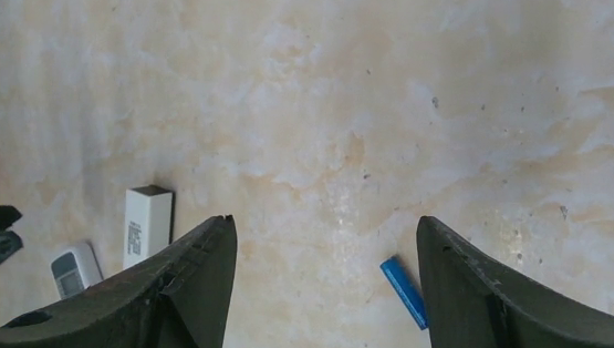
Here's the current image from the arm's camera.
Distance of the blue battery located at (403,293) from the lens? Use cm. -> about 27.0 centimeters
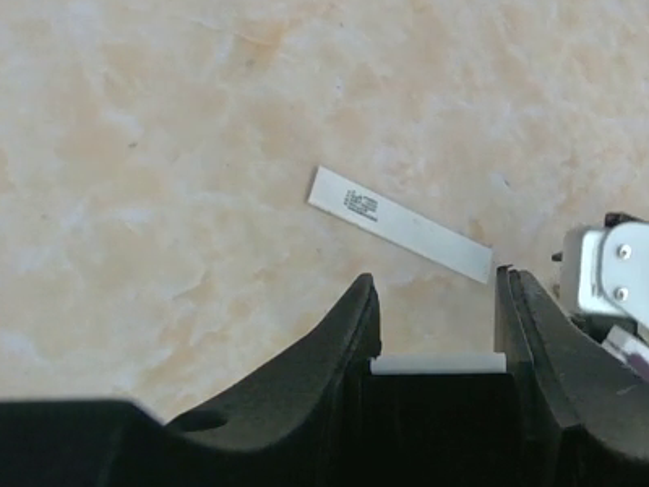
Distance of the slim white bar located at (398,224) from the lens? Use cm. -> about 49.5 centimeters
